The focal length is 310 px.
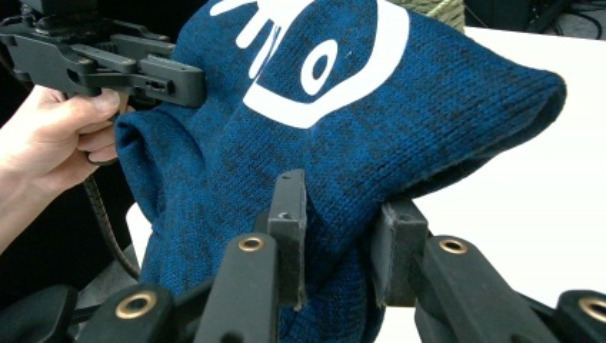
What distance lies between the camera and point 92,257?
1128 mm

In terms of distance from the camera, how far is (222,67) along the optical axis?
18.4cm

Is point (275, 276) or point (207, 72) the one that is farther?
point (207, 72)

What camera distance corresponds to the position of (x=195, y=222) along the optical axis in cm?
15.6

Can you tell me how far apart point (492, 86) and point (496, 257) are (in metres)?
0.252

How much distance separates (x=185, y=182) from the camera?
0.570ft

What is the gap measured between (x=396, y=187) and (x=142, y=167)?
172mm

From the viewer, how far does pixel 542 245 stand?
0.255 m

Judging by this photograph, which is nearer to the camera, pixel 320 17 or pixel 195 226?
pixel 320 17

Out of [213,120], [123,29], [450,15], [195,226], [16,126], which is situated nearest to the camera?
[195,226]

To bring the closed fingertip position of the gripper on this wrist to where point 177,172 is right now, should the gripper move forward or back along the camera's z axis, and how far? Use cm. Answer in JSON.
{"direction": "forward", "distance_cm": 6.8}

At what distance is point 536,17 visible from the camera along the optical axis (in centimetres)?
119.2

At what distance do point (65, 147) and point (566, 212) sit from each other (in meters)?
0.401

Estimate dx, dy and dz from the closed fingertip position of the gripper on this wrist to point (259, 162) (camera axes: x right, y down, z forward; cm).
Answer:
(-2.5, -1.0, 0.4)

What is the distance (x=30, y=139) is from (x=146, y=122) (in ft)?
0.287

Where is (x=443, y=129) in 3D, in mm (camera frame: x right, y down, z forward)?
(32, -9, 69)

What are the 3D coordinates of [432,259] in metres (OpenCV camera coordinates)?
(0.026, 0.018, 0.063)

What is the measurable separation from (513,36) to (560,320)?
0.491 metres

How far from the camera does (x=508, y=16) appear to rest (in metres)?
1.156

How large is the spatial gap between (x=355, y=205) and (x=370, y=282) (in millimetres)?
27

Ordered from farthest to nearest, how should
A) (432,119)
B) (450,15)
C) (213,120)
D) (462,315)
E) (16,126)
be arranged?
(450,15) → (16,126) → (213,120) → (432,119) → (462,315)

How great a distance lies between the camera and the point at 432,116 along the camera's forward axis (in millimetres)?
71

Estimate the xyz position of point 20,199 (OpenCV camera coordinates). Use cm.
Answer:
(-21.5, 2.1, 23.5)

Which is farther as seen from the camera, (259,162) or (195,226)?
(195,226)

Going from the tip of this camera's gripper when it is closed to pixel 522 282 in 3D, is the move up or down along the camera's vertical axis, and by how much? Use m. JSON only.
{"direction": "down", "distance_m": 0.082}

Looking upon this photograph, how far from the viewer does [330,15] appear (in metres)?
0.103

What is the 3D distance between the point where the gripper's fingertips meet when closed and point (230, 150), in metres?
0.044
